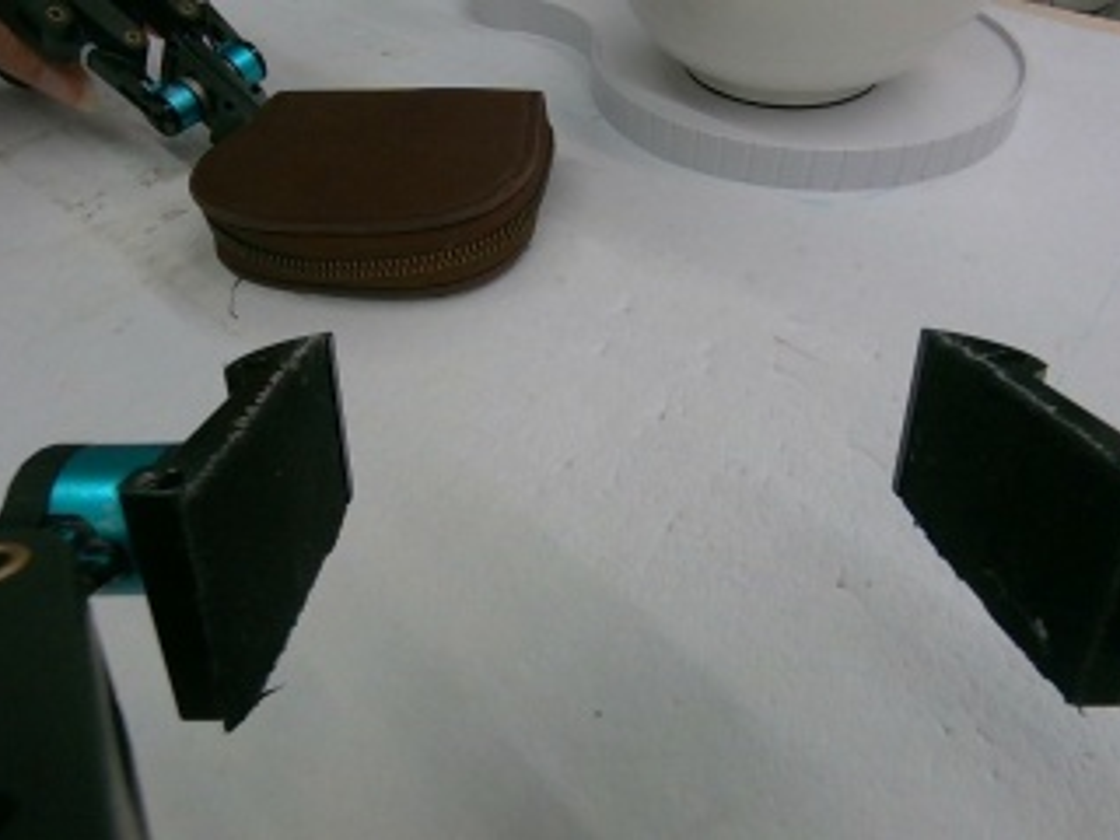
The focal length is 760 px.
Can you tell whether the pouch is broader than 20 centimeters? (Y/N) N
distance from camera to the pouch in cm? 21.5
